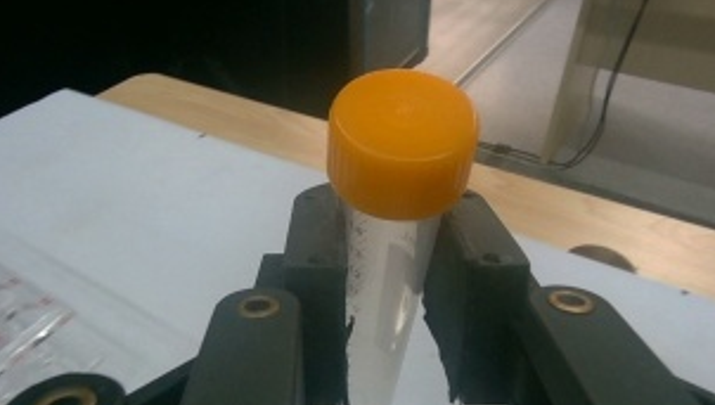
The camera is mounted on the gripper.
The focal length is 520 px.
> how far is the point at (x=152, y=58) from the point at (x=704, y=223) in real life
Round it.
156 centimeters
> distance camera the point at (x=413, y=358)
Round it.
29 centimeters
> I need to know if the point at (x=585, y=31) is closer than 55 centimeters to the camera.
no
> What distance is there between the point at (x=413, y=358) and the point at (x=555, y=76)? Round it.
206 centimeters
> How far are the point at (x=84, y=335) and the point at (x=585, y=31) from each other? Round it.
138 centimeters
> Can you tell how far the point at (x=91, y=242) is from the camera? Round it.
36 centimeters
